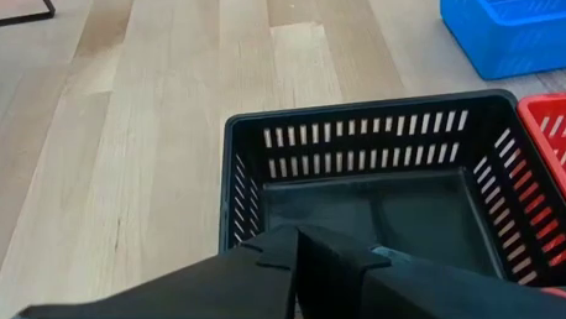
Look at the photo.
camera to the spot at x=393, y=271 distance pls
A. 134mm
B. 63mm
B
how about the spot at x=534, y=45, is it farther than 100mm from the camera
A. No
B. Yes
B
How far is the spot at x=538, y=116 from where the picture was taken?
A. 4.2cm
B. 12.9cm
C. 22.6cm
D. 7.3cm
C
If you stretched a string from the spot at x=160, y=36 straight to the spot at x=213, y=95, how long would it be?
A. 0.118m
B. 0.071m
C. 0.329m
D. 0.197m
A
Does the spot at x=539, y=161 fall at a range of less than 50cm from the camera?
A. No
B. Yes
B
